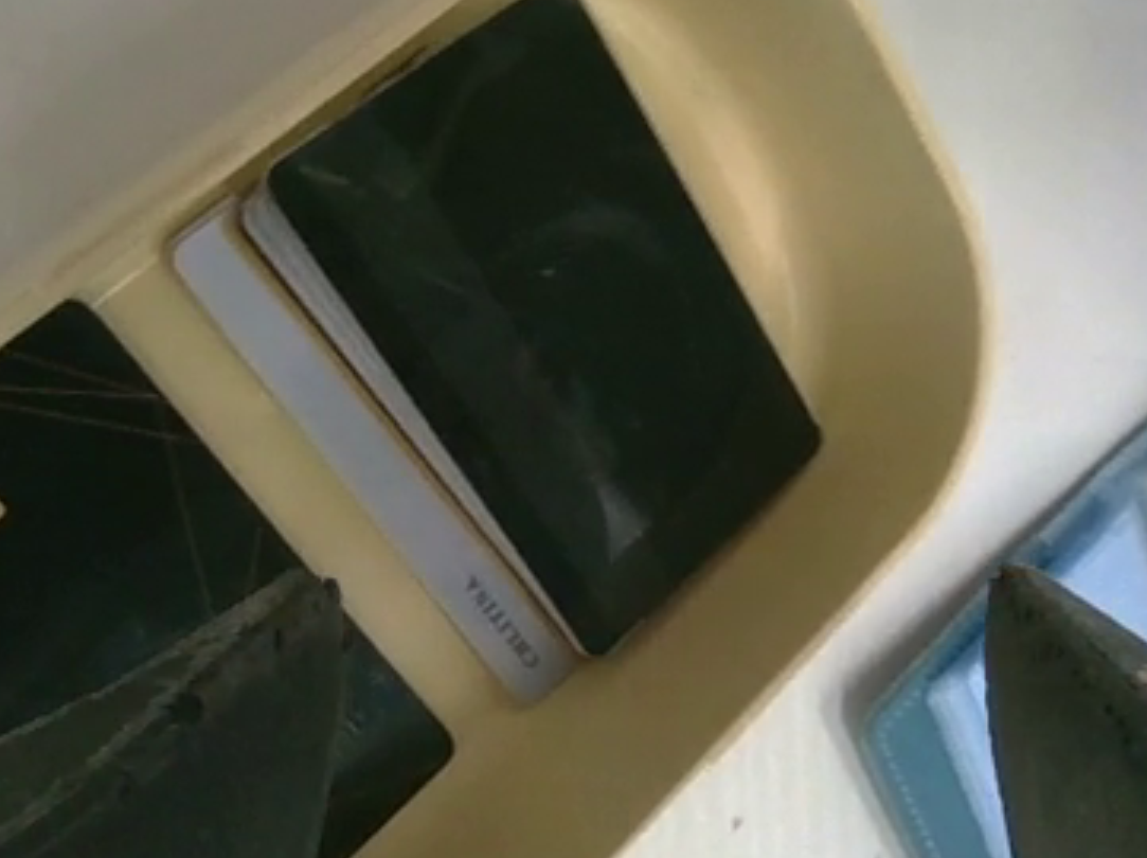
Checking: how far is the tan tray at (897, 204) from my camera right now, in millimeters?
Approximately 207 mm

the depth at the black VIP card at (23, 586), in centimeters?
Approximately 17.0 cm

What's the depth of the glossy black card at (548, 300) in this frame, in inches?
Approximately 7.7 in

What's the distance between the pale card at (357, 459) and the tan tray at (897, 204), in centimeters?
Approximately 8.8 cm

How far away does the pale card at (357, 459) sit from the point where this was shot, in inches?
Approximately 7.5 in

